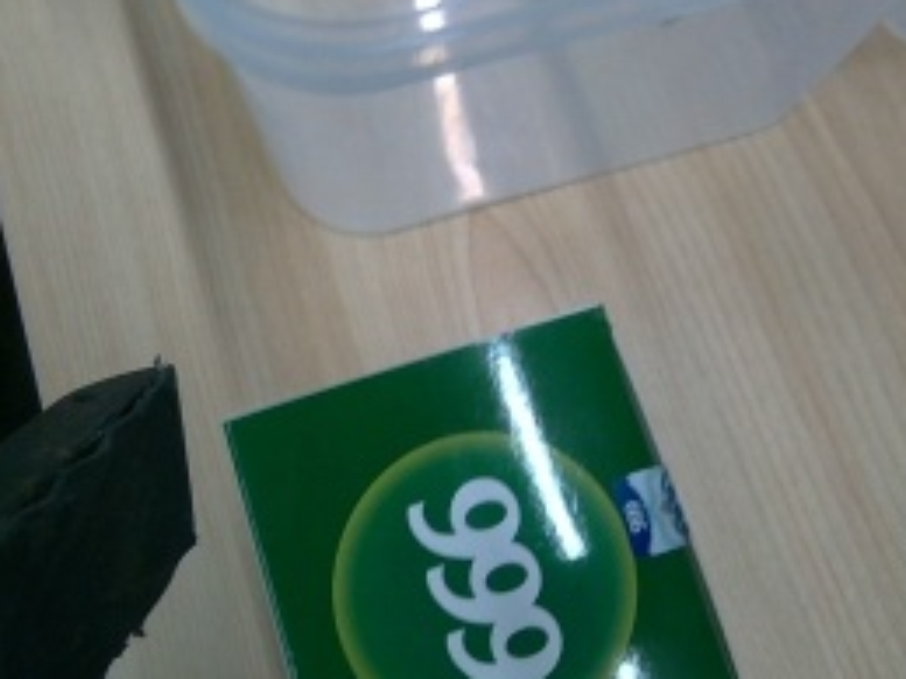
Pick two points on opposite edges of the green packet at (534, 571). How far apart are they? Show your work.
Actual size ~ 7.5 cm
Edges: (284, 648), (682, 527)
Size in the image = sqrt((682 - 284)**2 + (648 - 527)**2) = 416 px
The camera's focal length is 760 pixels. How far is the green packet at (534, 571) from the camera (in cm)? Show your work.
Distance = focal length * actual size / size in the image = 760 * 7.5 / 416 = 13.7 cm
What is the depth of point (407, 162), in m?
0.189
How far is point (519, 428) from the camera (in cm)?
14.2
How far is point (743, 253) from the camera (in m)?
0.240
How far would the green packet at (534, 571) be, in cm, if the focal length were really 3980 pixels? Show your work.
Distance = focal length * actual size / size in the image = 3980 * 7.5 / 416 = 71.8 cm
